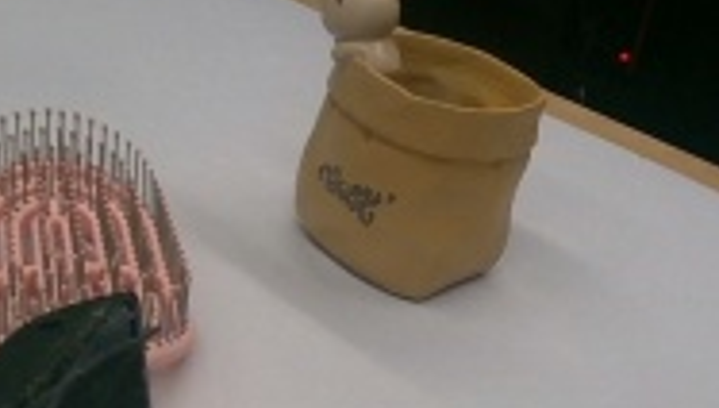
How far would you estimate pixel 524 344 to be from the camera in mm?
292

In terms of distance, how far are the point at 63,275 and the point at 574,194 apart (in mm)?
258

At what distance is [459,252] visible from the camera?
30.0cm

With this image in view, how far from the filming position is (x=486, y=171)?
0.942 feet

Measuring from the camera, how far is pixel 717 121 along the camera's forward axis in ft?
5.953

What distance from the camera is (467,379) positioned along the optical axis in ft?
0.887

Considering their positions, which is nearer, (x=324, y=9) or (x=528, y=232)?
(x=324, y=9)

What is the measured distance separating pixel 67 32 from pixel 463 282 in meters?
0.298

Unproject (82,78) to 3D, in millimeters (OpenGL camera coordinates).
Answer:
(-139, 62, -442)

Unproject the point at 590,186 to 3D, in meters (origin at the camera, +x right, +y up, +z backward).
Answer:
(0.121, 0.009, -0.432)

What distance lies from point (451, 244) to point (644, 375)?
0.083 meters

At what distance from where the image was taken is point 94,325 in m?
0.084

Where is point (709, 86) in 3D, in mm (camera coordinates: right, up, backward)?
(776, 260, -1820)

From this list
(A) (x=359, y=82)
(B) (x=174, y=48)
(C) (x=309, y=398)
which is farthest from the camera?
(B) (x=174, y=48)

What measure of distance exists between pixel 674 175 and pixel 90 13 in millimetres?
364

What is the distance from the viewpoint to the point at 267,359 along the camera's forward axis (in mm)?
263

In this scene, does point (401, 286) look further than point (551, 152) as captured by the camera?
No

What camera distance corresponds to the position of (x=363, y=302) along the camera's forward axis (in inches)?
11.85

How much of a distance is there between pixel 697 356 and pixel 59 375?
27.8 centimetres

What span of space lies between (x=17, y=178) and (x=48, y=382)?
23.5cm

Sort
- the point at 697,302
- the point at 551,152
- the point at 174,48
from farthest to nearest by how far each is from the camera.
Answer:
the point at 174,48 → the point at 551,152 → the point at 697,302

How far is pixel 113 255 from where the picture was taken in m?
0.262

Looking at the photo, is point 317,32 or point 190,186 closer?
point 190,186
